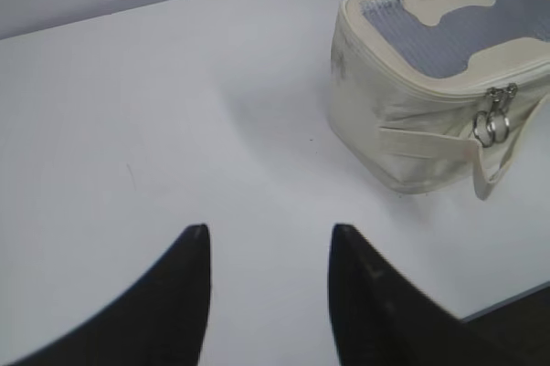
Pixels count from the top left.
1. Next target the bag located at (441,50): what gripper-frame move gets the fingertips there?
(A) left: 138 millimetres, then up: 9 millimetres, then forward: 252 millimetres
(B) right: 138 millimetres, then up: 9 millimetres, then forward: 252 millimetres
B
